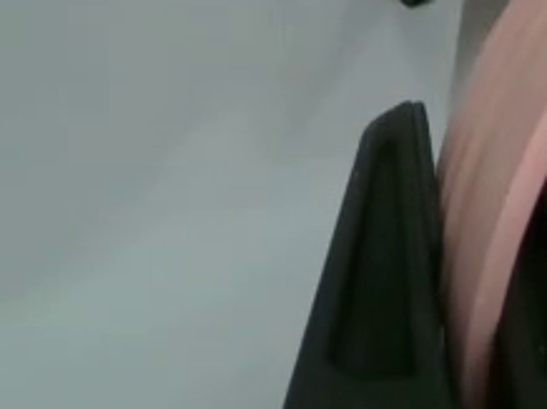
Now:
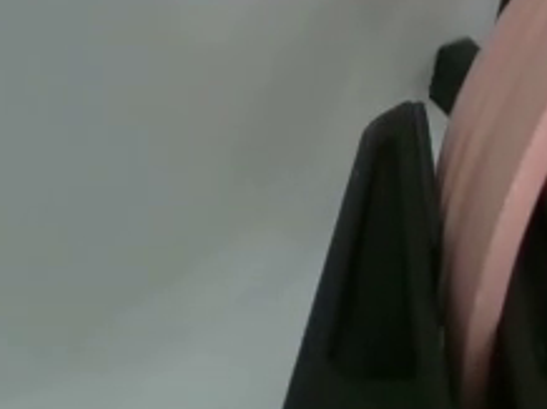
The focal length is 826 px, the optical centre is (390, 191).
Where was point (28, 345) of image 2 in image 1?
[78, 184]
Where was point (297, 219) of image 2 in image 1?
[267, 93]
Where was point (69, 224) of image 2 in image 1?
[101, 88]
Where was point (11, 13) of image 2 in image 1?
out of view
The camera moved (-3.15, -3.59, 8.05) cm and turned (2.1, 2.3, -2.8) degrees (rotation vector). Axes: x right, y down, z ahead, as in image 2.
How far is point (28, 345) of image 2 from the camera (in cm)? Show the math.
Same point in image 1: (78, 184)
Lens distortion: small
Without the rotation = (78, 184) rotated by (-2.1, -2.3, 2.8) degrees = (39, 198)
Parallax in y = 198 − 345 = -147 px
Pixels from centre = 198 − 191 = 7 px
Depth = (focal length × move down − pixels from centre × move ahead) ÷ parallax = (826 × (-3.59) − 7 × 8.05) ÷ (-147) = (-2965.34 − 56.35) ÷ (-147) = -3021.69 ÷ (-147) = 20.6 cm
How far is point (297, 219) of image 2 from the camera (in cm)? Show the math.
Same point in image 1: (267, 93)
Lens distortion: small
Without the rotation = (267, 93) rotated by (-2.1, -2.3, 2.8) degrees = (238, 116)
Parallax in y = 116 − 219 = -103 px
Pixels from centre = 116 − 191 = -75 px
Depth = (focal length × move down − pixels from centre × move ahead) ÷ parallax = (826 × (-3.59) − (-75) × 8.05) ÷ (-103) = (-2965.34 − (-603.75)) ÷ (-103) = -2361.59 ÷ (-103) = 22.9 cm
